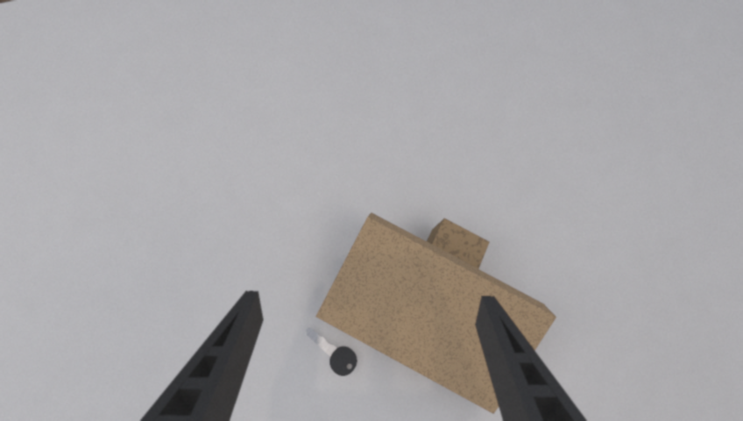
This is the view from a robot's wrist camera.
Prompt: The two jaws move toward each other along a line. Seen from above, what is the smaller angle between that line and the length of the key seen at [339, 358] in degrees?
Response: 29

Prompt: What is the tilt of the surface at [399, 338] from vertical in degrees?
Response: 62

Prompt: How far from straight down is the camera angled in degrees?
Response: 19

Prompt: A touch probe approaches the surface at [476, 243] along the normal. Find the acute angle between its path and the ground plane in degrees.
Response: 90

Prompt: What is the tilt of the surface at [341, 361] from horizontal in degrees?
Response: 0

